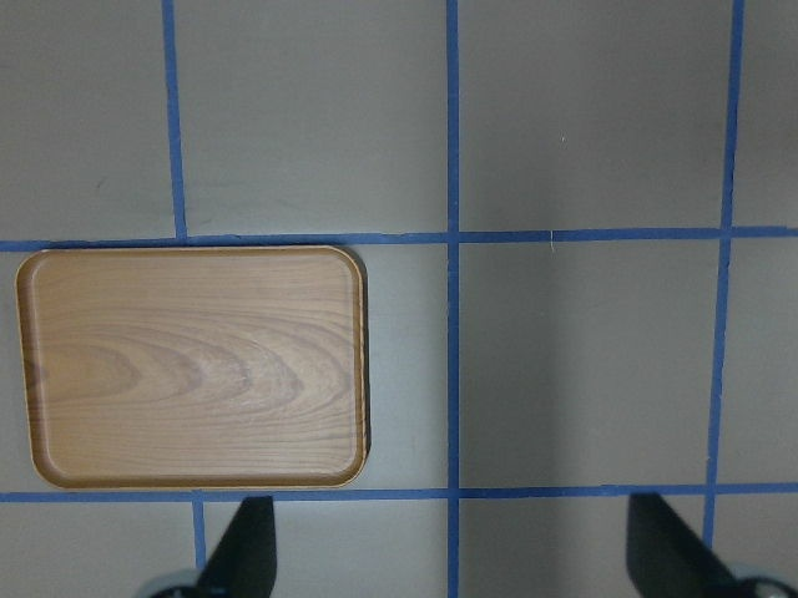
How far apart sideways are the gripper tips and the wooden tray near 193,366, and in what direction, in mm? Reply in plain English. Close to 204 mm left.
How far must the jaws travel forward to reach the level of the wooden tray near 193,366, in mm? Reply in plain English. Roughly 365 mm ahead of the tips.
